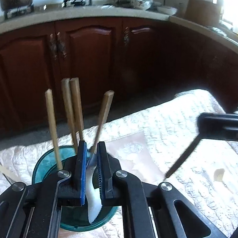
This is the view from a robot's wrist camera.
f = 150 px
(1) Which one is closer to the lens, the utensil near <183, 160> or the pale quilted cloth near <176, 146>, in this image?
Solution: the utensil
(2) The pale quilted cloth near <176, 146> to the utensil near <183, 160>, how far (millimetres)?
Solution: 276 millimetres
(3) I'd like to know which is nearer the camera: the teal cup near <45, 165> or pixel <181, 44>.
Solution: the teal cup near <45, 165>
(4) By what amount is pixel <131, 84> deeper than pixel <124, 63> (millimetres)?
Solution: 176 millimetres
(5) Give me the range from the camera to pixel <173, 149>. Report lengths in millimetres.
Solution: 380 millimetres
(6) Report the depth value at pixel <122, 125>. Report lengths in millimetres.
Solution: 356 millimetres
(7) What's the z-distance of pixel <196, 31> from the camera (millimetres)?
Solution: 719 millimetres
